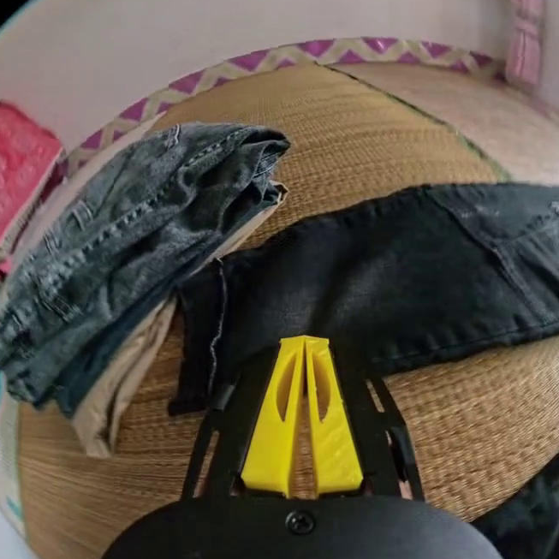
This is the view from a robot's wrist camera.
What distance is the point at (216, 270) from the camera at? In centimeters, please.
28.3 centimeters, roughly.
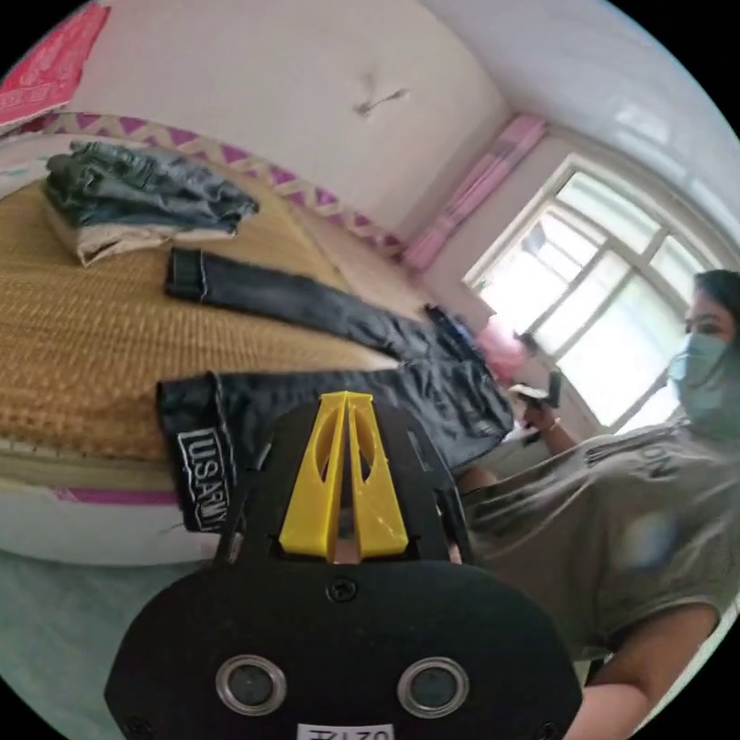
What distance is the point at (170, 193) from the camera at? In centimeters, please.
33.1 centimeters, roughly.
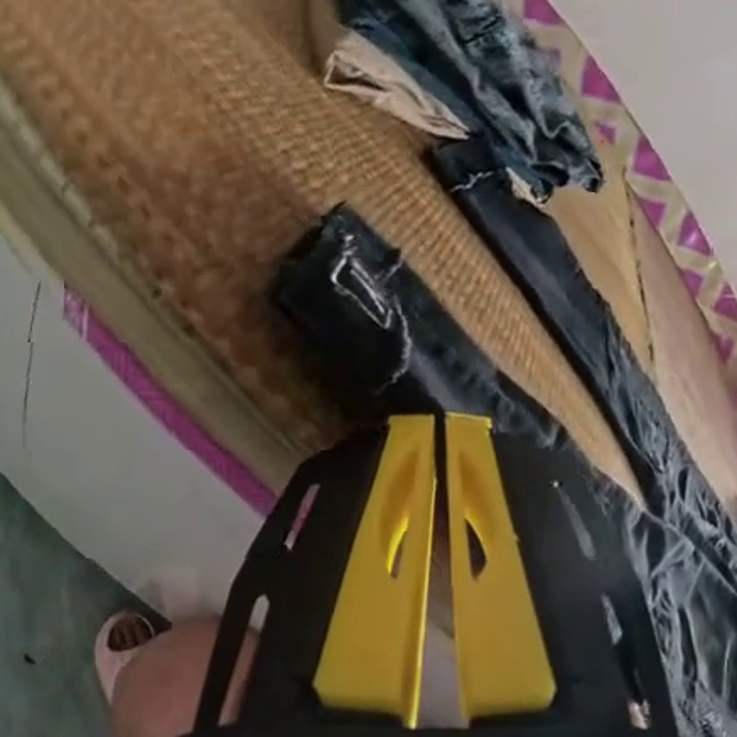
What distance is the point at (641, 152) from the camera at? In centimeters, please.
207.8 centimeters, roughly.
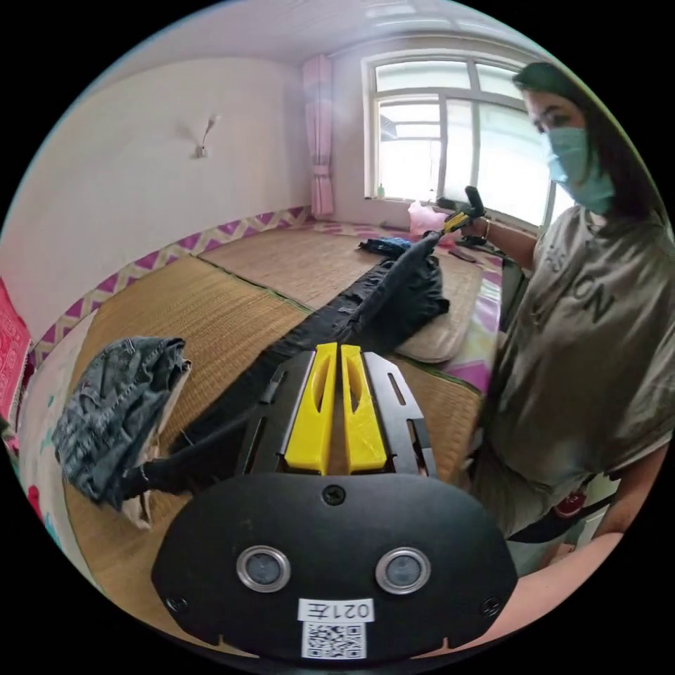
What distance is the point at (328, 308) from the camera at? In centimeters, please.
67.5 centimeters, roughly.
